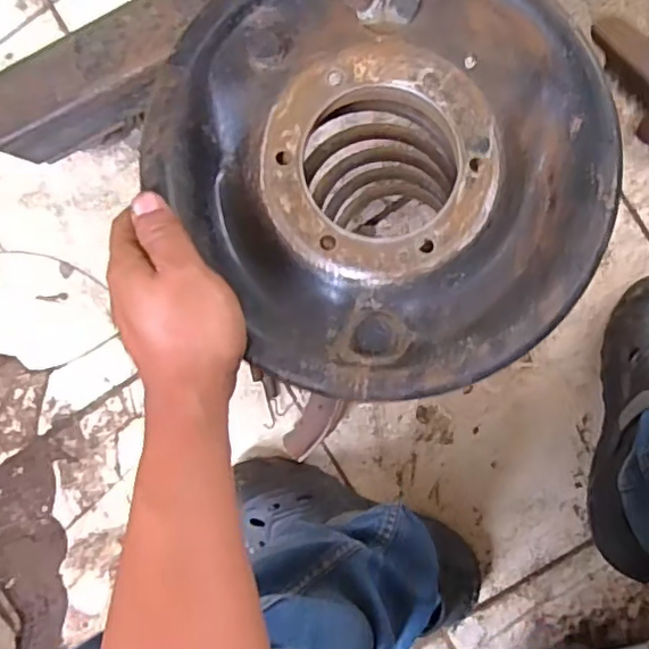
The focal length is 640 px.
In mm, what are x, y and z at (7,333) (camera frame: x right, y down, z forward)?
(-353, 9, 784)

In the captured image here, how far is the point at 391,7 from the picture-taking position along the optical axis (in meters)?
0.369

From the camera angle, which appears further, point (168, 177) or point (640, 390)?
point (640, 390)

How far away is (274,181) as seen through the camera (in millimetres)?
380

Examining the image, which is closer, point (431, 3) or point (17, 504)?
point (431, 3)

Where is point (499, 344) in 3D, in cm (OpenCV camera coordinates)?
(9.9, 1.1, 34.7)

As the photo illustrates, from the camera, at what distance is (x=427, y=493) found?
26.57 inches

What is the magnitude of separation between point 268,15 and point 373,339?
0.203 meters

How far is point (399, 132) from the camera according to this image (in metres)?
0.482

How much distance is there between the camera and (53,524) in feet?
2.592

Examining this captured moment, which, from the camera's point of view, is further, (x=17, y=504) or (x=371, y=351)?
(x=17, y=504)

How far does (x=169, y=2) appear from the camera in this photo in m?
0.554

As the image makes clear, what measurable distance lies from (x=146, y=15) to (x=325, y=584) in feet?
1.591

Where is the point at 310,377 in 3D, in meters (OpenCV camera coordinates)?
(-0.005, 0.029, 0.362)

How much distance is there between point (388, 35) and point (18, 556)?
2.372ft

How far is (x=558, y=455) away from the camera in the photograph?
64.3cm

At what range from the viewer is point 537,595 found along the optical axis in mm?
651

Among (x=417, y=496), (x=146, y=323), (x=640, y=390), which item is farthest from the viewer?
(x=417, y=496)

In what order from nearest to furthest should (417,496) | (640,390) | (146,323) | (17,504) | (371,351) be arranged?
(146,323) < (371,351) < (640,390) < (417,496) < (17,504)

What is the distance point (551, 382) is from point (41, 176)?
604 mm

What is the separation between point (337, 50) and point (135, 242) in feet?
0.530

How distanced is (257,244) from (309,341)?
6.8 centimetres

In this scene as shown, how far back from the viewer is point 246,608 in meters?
0.297
